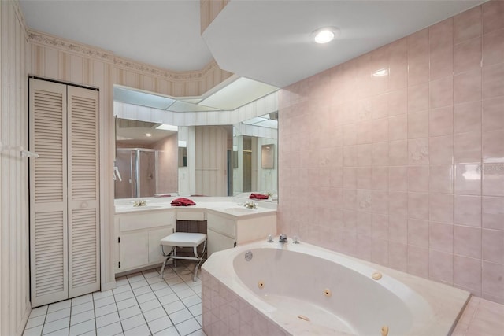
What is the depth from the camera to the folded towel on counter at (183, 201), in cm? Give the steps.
Opposite edges: (170, 203), (195, 203)
Physical size across the view ≈ 32.8 cm
Size in pixels = 195 - 170 = 25 px
Focal length ≈ 230 px
Depth = focal length · physical size / size in pixels = 230 · 32.8 / 25 = 301.8 cm
